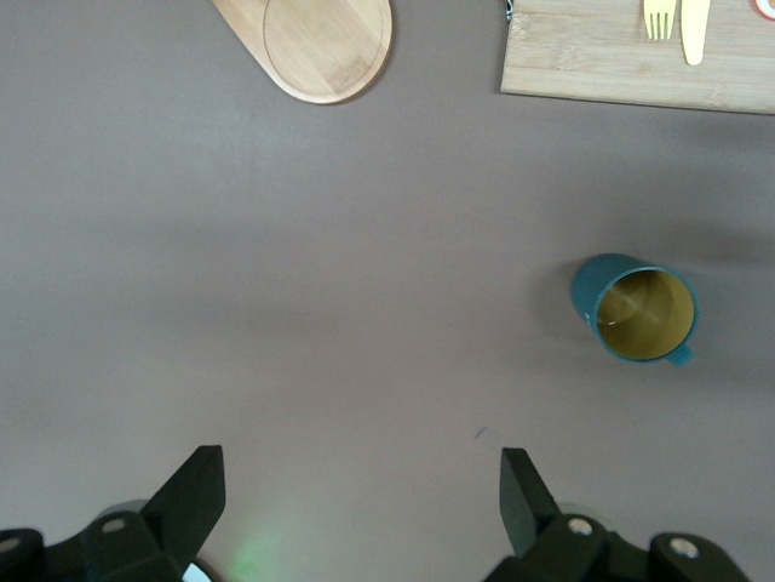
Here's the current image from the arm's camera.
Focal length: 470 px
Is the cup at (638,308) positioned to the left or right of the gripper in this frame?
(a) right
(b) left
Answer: (a)
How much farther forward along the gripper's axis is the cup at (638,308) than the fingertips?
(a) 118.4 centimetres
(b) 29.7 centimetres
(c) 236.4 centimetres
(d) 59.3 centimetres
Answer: (b)
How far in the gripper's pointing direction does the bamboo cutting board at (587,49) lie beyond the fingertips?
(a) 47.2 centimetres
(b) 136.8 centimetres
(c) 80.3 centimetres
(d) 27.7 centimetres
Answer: (d)
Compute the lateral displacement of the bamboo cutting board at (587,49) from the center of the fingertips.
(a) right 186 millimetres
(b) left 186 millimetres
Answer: (a)
